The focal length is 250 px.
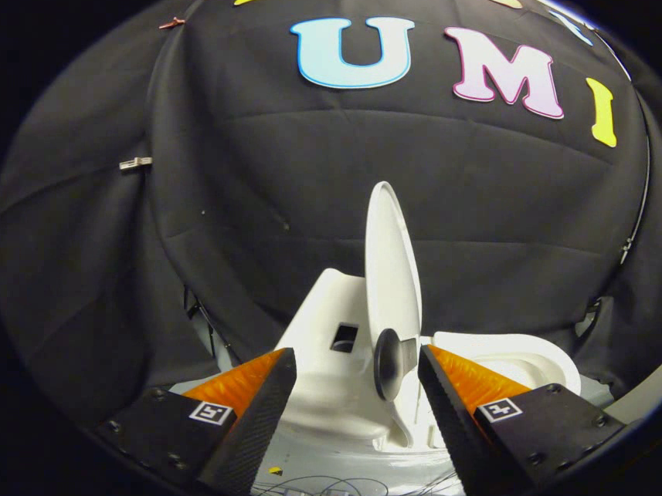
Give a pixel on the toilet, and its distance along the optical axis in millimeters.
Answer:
(331, 364), 319 millimeters

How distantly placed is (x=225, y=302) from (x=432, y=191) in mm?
849

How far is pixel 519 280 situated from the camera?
2.246 feet

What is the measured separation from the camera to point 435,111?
1.690ft

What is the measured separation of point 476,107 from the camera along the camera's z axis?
483 millimetres

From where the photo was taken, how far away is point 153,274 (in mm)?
764

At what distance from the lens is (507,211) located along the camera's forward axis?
597 millimetres

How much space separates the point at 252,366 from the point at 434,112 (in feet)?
2.247

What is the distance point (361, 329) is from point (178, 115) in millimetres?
850

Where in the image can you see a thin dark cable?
(639,210)

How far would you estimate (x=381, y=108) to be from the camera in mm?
535

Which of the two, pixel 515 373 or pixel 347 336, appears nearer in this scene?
pixel 347 336

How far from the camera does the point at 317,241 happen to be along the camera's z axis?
73.2 centimetres

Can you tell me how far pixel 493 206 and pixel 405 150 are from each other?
0.307 meters

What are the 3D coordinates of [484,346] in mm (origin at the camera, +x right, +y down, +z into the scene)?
(350, 266, 466)

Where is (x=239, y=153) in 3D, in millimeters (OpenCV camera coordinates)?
(-264, -300, 634)

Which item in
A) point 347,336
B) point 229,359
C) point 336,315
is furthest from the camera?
point 229,359

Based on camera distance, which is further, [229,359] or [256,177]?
[229,359]

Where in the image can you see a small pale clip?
(135, 163)

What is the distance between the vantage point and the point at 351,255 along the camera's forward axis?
73.7 cm
